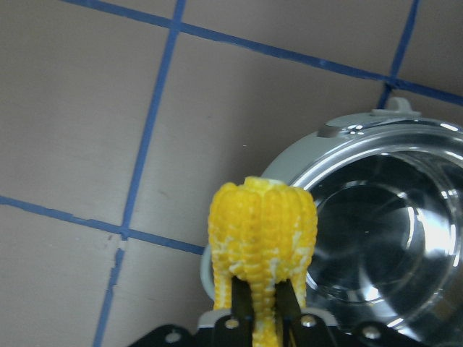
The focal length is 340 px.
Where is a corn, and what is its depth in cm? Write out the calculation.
Location: (262, 220)
Opposite edges: (212, 255), (306, 270)
Size in pixels = √((306 − 212)² + (270 − 255)²) = 95 px
Real size ≈ 4.0 cm
Distance = focal length × real size / size in pixels = 340 × 4.0 / 95 = 14.3 cm
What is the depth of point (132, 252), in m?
0.395
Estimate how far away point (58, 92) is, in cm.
37.4
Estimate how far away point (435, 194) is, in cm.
33.5
